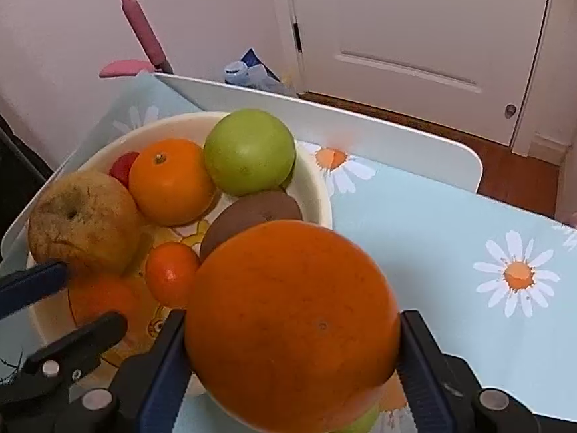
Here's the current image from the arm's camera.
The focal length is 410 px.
Looking at the picture, what's the actual width of the green apple at column 248, row 154? Use cm. Leave out the unit. Answer: 5.2
Between the small red fruit at column 122, row 166 and the light blue daisy cloth, which is further from where the shot was taken? Answer: small red fruit
